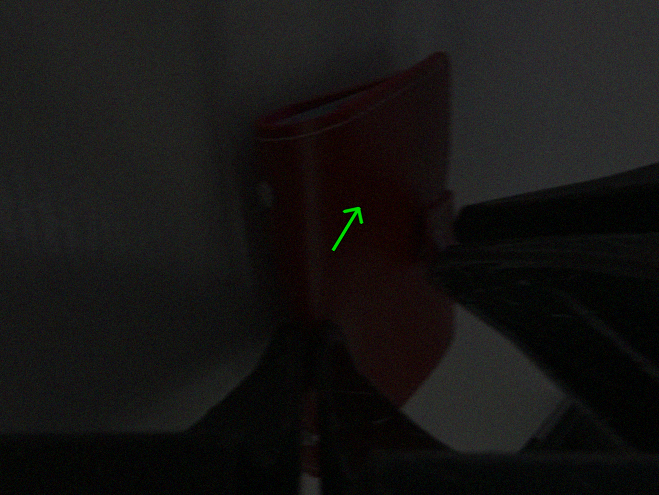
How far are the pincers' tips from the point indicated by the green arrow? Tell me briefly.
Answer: I estimate 37 millimeters.
